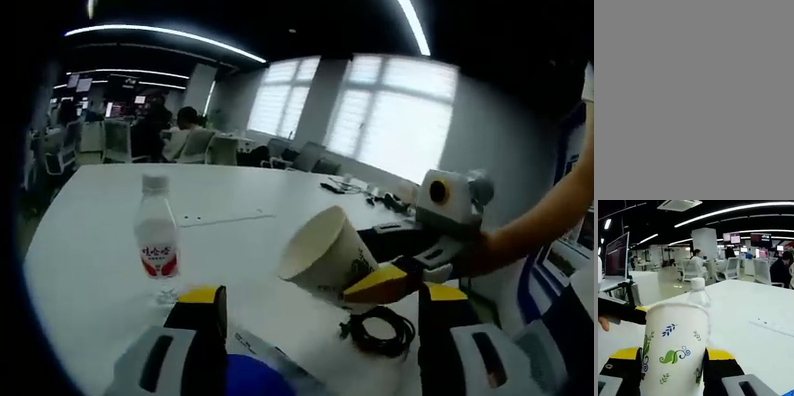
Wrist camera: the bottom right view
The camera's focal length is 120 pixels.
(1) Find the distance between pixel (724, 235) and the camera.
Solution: 335 centimeters
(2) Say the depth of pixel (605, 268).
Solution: 67 centimeters
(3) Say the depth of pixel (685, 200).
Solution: 249 centimeters
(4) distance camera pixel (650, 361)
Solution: 8 centimeters
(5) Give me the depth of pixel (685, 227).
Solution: 493 centimeters
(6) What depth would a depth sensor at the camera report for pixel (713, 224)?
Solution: 509 centimeters
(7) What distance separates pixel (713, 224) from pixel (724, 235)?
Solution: 235 centimeters
